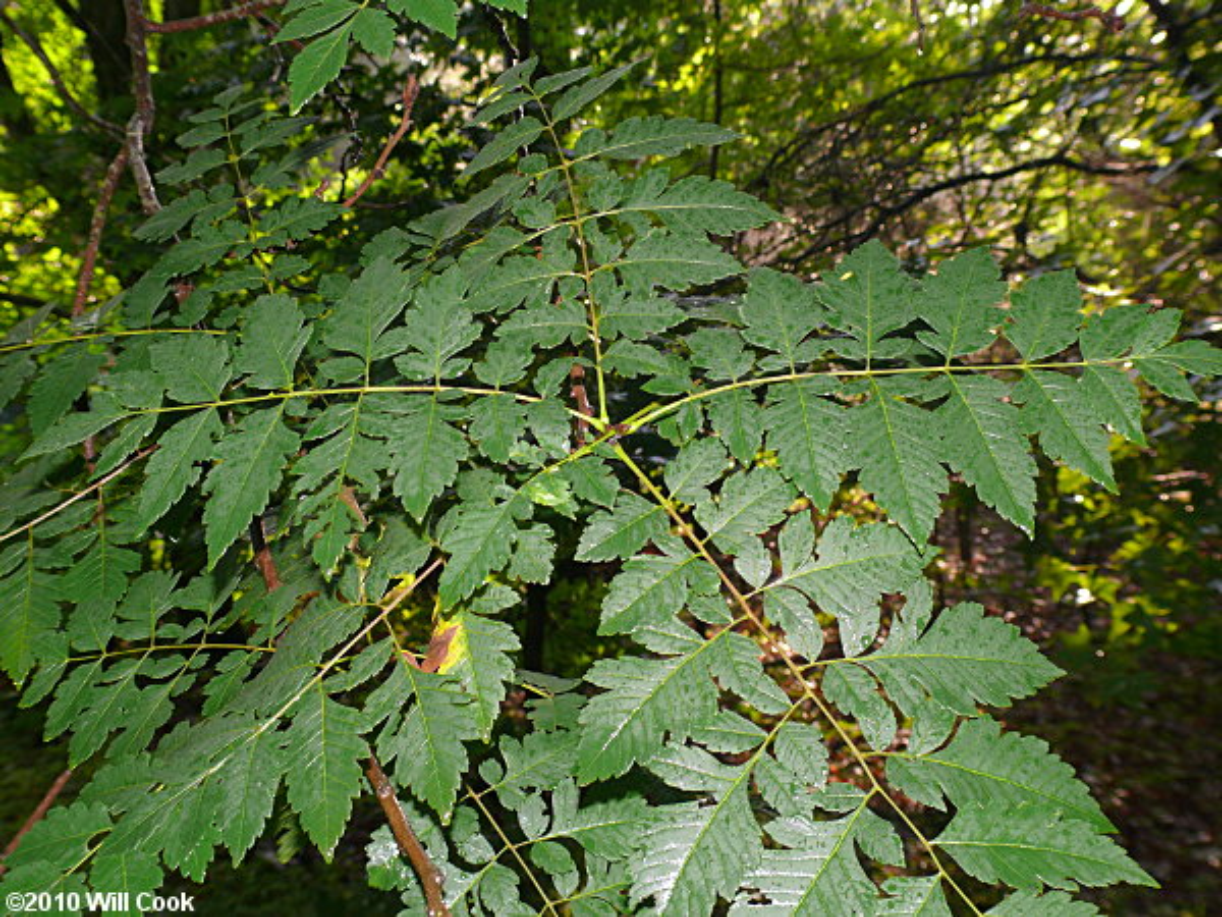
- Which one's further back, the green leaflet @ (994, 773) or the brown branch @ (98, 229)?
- the brown branch
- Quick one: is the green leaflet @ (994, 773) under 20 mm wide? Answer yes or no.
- no
